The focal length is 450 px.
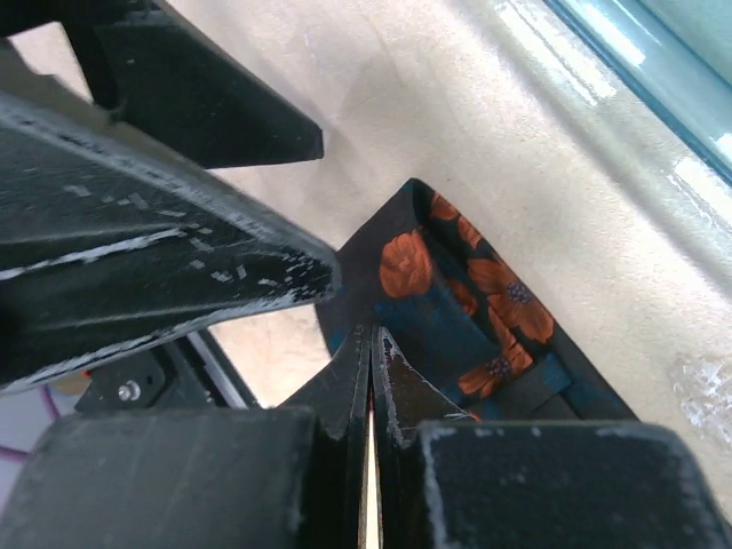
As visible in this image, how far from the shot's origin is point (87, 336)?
3.63 inches

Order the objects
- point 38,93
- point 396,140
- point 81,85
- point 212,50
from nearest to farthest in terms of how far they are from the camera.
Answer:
1. point 38,93
2. point 212,50
3. point 396,140
4. point 81,85

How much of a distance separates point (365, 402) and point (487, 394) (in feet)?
0.353

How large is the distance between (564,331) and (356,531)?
0.447 ft

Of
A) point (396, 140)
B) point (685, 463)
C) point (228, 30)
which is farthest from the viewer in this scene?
point (228, 30)

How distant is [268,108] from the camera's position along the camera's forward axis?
159 mm

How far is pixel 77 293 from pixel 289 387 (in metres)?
0.169

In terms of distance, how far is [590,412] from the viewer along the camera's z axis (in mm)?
171

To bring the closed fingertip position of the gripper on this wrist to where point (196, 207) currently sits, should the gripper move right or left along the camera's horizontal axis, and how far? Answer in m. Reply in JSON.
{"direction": "left", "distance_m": 0.033}

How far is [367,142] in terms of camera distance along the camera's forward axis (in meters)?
0.208

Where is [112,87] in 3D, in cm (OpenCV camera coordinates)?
(-8.7, -6.5, 14.8)

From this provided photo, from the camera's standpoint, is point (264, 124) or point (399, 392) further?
point (264, 124)

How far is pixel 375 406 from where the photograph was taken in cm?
8.3

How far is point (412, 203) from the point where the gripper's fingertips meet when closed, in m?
0.051

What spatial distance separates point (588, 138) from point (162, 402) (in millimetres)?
283

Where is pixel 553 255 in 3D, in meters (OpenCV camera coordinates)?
(0.071, -0.010, 0.178)

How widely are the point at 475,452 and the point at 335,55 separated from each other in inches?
8.48

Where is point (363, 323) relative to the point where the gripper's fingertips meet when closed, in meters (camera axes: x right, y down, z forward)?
(-0.003, -0.003, 0.014)

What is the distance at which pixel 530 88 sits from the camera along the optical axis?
0.173 m

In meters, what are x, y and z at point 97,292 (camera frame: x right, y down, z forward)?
(-0.057, 0.002, 0.092)

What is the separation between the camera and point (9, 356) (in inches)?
3.46

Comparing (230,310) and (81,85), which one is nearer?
(230,310)

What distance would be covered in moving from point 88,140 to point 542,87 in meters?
0.157

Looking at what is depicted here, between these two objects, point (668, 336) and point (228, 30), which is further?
point (228, 30)

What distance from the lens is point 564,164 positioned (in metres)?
0.172

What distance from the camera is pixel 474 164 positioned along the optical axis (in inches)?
7.37

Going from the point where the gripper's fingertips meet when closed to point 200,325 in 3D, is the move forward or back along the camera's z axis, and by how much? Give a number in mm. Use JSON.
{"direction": "back", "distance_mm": 51}
